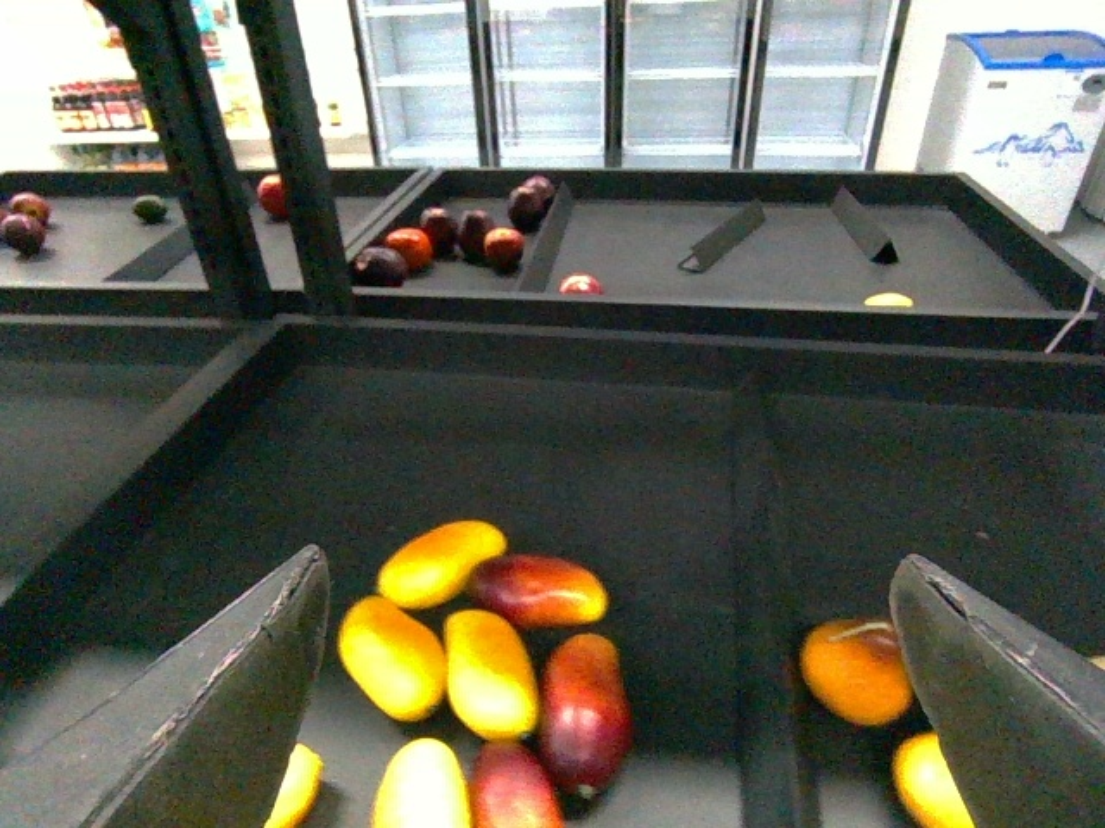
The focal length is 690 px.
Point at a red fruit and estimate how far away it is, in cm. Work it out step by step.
Position in the image: (570, 740)
Endpoints: (543, 715), (629, 715)
Span in pixels = 629 - 543 = 86 px
Actual span ≈ 6.2 cm
Depth = focal length * actual span / span in pixels = 690 * 6.2 / 86 = 49.7 cm
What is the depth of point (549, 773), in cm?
46.7
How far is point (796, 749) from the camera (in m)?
0.45
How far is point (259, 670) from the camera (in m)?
0.08
